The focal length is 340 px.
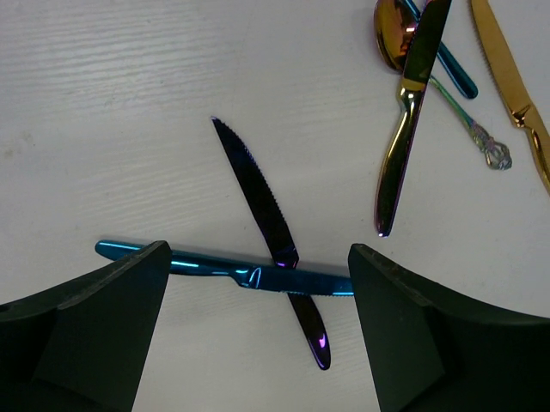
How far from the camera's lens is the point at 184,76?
8.37 inches

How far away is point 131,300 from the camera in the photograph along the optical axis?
0.362 ft

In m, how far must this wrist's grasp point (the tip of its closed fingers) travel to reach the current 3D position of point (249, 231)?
0.09

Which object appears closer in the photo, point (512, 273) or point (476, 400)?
point (476, 400)

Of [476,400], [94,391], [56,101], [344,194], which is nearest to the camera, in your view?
[476,400]

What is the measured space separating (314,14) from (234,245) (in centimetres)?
16.4

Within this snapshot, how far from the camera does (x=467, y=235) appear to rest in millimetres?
271

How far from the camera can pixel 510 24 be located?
23.9 centimetres

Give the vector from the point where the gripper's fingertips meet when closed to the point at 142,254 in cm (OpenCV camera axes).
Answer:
(-4.3, -0.1, -2.5)

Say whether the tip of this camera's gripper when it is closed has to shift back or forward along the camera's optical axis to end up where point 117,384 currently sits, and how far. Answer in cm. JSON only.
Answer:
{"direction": "back", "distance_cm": 4.8}

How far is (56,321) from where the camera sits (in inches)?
2.85

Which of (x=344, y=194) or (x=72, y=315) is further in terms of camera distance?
(x=344, y=194)

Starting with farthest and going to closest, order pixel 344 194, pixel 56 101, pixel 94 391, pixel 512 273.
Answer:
pixel 512 273, pixel 344 194, pixel 56 101, pixel 94 391

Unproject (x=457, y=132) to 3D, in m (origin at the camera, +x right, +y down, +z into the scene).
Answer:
(0.140, -0.059, 0.250)

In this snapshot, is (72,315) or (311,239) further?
(311,239)

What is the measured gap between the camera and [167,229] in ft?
0.76

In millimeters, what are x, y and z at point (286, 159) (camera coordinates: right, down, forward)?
(10, -36, 234)

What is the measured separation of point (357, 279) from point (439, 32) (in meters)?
0.19

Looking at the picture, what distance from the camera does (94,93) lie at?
0.21 m

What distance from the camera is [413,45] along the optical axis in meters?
0.22

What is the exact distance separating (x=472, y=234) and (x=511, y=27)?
6.13 inches

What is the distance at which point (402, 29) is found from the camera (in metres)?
0.21

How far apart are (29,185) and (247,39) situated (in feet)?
0.55

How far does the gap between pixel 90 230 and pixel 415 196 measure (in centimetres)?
23.5

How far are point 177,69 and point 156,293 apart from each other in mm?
146

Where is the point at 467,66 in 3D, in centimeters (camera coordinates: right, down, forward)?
(14.2, -10.5, 24.0)

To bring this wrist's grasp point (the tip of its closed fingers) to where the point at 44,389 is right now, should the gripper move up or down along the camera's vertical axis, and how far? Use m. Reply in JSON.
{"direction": "down", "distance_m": 0.021}
